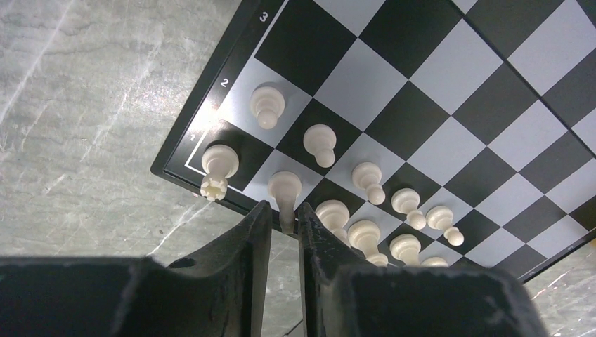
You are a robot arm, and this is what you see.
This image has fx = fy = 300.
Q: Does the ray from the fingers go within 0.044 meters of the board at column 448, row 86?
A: Nope
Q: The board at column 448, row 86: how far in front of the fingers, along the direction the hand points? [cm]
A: 4.0
